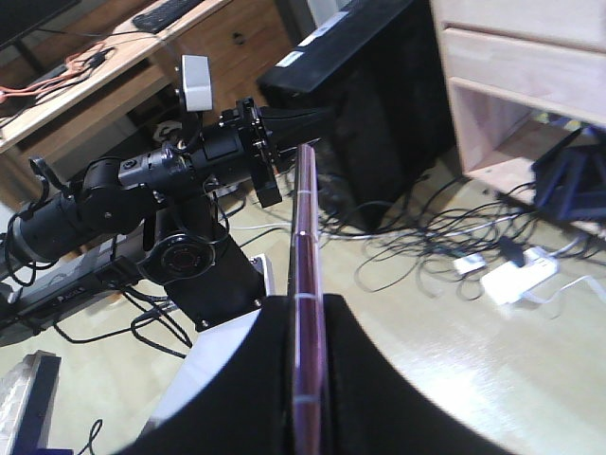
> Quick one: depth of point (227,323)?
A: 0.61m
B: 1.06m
A
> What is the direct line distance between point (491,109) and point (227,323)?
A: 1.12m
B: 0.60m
A
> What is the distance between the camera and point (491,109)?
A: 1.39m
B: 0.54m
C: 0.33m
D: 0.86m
A
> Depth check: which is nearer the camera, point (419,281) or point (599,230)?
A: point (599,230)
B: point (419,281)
A
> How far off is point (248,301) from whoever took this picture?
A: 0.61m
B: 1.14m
A
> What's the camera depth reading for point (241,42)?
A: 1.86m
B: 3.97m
A
